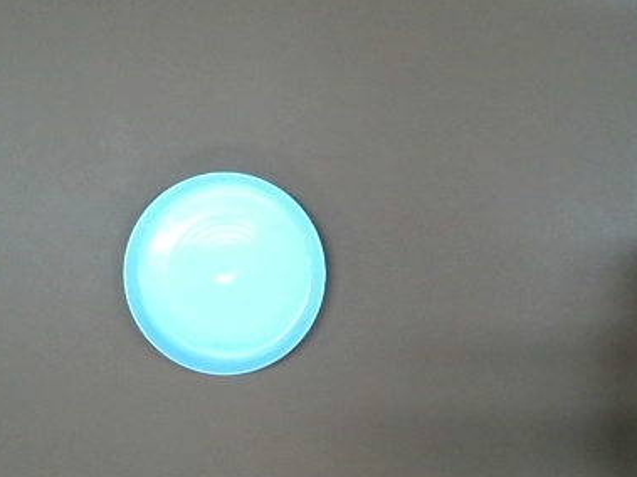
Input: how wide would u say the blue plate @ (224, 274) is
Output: My estimate is 18.8 centimeters.
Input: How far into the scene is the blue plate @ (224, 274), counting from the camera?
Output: I'd say 61.2 centimeters.
